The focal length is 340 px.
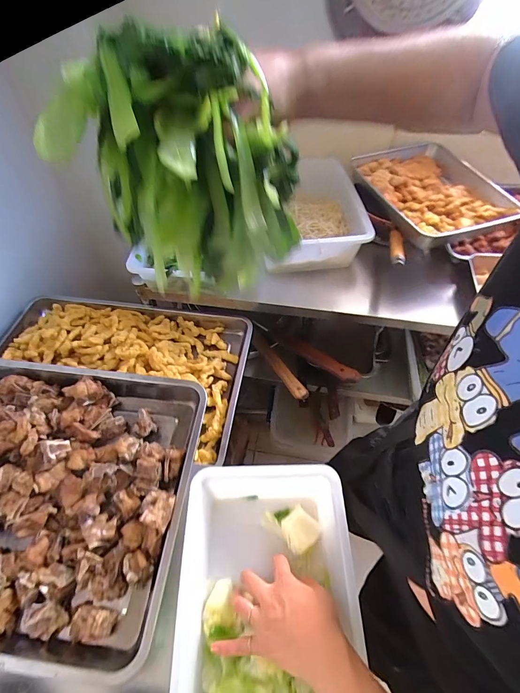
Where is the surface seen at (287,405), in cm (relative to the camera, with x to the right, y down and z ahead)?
(10.5, 22.1, 126.6)

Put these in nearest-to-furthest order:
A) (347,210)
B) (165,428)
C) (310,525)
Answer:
(310,525)
(165,428)
(347,210)

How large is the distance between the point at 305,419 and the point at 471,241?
2.512 feet

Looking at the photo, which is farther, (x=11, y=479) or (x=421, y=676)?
(x=11, y=479)

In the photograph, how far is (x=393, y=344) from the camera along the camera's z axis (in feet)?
3.53

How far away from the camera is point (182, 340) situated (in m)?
0.83

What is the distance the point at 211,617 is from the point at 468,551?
364 mm

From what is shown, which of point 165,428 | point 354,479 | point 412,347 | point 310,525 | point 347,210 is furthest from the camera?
point 412,347

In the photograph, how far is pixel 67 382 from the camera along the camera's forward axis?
631 mm

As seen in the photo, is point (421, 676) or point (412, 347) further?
point (412, 347)

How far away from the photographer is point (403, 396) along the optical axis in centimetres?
102.7

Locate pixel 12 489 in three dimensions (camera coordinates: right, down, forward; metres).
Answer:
(-0.360, 0.209, 0.491)

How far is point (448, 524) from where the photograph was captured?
0.21m

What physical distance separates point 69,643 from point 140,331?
1.823ft

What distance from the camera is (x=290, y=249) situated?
1.133 feet

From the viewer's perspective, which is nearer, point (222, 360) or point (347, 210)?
point (222, 360)

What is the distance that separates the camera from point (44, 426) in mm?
543

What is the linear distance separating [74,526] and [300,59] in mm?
619

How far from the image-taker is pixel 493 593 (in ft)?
0.59

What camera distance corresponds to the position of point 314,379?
3.337 feet

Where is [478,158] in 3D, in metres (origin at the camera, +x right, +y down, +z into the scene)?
(0.599, -0.514, 0.922)

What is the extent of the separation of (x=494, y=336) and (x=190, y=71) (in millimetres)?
238

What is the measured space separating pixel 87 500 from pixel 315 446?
846 mm
